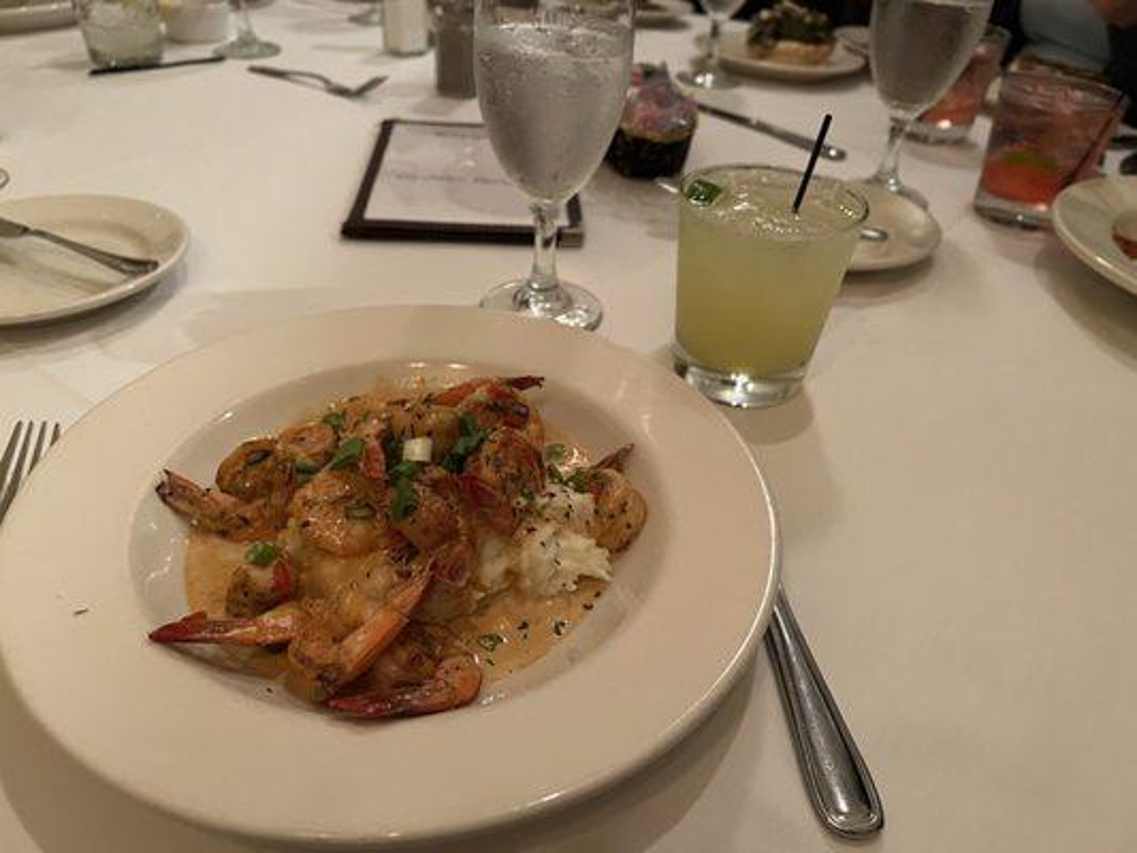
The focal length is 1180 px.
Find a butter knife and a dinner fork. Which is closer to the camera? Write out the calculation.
Butter knife: pixel (822, 734), depth ≈ 47.5 cm
Dinner fork: pixel (321, 79), depth ≈ 101.1 cm
Comparison: 47.5 < 101.1
Closer to the camera: butter knife
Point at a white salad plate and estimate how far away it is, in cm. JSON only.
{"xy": [786, 69], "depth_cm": 107.6}
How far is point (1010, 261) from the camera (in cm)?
80.4
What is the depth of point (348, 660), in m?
0.463
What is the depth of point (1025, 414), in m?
0.652
